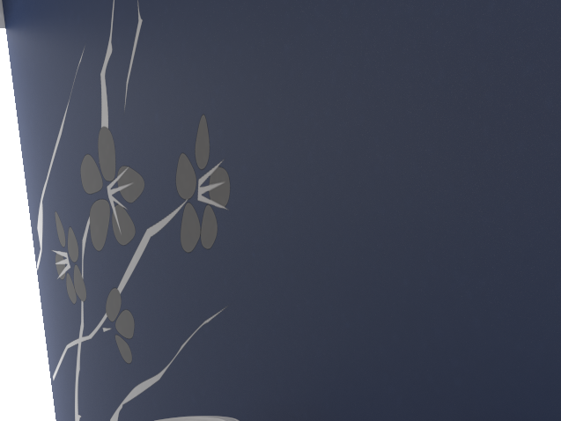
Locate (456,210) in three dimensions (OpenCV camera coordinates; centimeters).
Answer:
(53, 0, 231)

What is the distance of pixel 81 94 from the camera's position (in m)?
4.47

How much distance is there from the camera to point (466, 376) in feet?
7.69

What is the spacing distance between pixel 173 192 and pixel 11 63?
232 centimetres

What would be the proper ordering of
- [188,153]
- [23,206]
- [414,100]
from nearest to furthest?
1. [414,100]
2. [188,153]
3. [23,206]

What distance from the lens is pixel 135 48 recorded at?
3.90 meters

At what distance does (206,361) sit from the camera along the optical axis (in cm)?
359

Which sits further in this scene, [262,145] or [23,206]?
[23,206]

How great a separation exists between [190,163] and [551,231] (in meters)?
1.90

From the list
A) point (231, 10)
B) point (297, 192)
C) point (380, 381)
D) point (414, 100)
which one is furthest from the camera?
point (231, 10)

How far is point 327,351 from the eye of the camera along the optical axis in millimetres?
2877

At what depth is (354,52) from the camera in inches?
103

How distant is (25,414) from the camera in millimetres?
5423

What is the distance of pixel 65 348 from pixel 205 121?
2.23m

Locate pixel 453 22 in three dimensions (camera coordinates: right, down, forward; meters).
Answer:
(0.51, -0.55, 2.25)

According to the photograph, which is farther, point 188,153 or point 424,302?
point 188,153

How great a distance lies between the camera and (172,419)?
3.02 m

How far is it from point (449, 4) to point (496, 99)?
0.33 metres

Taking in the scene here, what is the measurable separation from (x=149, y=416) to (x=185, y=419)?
1.21m

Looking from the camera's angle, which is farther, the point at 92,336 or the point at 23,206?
the point at 23,206

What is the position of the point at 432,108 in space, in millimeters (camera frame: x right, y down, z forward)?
(465, -310, 2350)

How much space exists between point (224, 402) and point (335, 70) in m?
1.62

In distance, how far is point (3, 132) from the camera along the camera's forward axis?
5.60 metres
